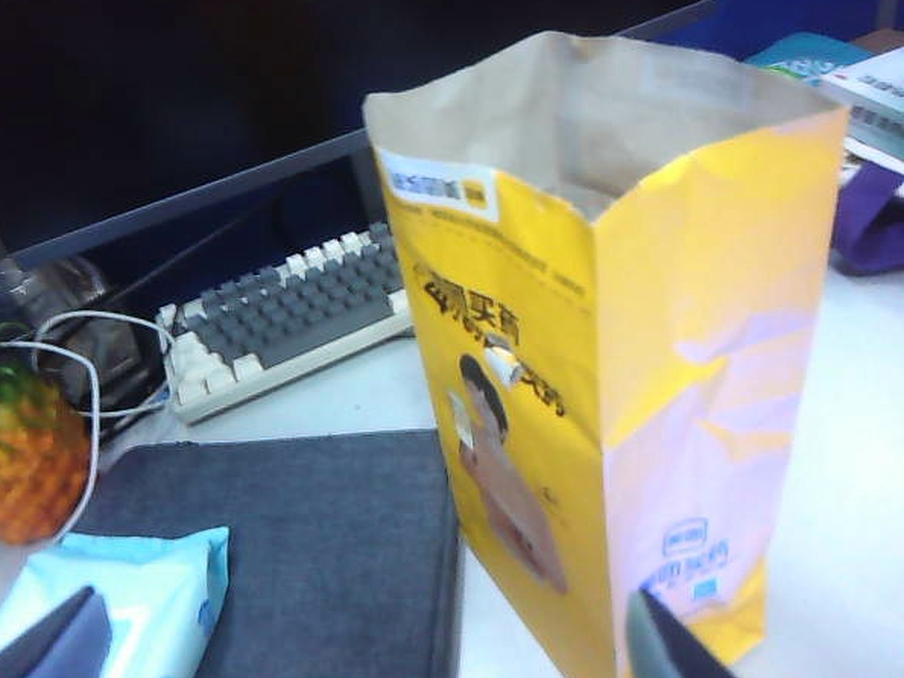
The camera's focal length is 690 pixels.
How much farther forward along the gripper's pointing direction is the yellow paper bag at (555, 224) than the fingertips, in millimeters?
109 mm
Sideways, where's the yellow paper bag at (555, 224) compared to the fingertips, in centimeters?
right 4.1 cm
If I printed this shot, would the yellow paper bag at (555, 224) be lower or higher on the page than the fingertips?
higher
